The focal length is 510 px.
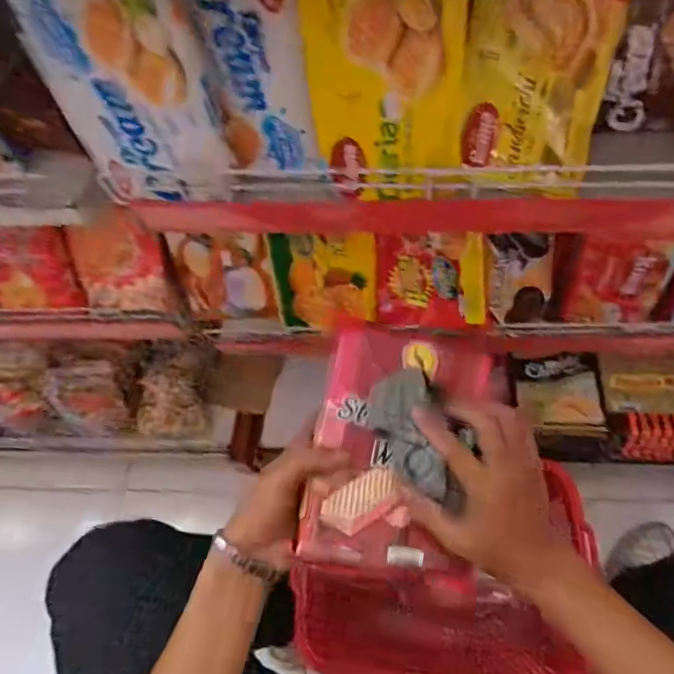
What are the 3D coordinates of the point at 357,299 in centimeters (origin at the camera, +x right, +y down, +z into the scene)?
(2.8, -4.9, 65.3)

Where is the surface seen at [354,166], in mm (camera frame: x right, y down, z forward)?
(17, -152, 448)

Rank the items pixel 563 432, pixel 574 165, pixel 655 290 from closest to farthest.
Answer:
pixel 574 165 → pixel 655 290 → pixel 563 432

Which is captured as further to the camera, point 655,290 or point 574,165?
point 655,290

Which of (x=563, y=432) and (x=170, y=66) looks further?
(x=563, y=432)

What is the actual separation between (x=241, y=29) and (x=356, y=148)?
126 millimetres

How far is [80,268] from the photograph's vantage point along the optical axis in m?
0.702

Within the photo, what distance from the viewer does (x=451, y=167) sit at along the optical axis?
439 mm

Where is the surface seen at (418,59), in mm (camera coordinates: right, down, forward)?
(63, -214, 380)

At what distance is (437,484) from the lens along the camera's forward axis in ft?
1.299

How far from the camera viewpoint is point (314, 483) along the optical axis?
421 millimetres

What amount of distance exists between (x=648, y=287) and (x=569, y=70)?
0.903 ft

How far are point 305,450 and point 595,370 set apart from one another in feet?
1.846

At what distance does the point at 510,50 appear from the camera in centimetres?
40.7

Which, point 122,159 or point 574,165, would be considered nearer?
point 574,165

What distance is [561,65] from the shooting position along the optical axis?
1.289 feet

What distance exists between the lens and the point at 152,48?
1.228ft

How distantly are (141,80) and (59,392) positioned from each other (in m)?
0.667

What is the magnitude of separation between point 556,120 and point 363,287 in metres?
0.302

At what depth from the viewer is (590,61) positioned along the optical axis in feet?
1.245

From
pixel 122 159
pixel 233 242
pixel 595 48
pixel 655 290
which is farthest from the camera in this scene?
pixel 233 242

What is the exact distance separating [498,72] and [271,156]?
0.714ft

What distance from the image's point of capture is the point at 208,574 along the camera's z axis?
0.417 meters
